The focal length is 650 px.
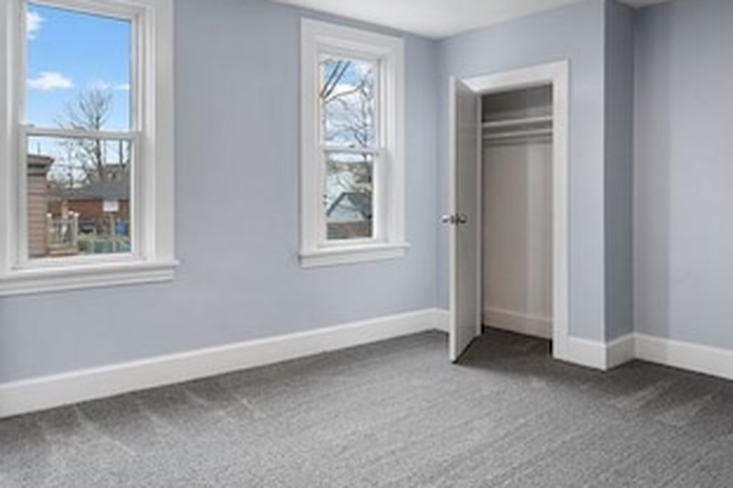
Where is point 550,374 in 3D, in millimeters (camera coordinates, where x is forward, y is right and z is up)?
(4073, 1163, -799)

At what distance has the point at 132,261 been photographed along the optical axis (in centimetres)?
376

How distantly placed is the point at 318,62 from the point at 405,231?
1.47 m

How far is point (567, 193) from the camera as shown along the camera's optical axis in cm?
427

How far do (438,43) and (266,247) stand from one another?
2256 mm

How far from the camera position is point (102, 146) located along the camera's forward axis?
12.0ft

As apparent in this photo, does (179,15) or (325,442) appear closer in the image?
(325,442)

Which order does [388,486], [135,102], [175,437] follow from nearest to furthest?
[388,486] → [175,437] → [135,102]

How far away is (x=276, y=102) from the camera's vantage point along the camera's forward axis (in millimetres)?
4245

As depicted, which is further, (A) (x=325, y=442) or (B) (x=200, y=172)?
(B) (x=200, y=172)

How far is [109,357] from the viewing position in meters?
3.68

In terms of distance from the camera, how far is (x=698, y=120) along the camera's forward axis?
12.9 ft

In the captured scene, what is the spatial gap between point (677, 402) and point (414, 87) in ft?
9.54

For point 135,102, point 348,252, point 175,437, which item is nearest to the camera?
point 175,437

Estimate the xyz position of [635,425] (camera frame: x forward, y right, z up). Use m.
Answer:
(3.18, 1.32, -0.87)

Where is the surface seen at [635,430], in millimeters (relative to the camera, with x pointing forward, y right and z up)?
(3122, 1294, -880)

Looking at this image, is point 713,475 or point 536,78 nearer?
point 713,475

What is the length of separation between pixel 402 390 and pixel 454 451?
0.85 m

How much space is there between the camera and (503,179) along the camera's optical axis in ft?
17.7

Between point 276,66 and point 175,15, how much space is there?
28.7 inches

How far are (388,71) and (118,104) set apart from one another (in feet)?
6.81

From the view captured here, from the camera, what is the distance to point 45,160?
3473 mm

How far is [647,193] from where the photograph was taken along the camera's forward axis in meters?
4.25
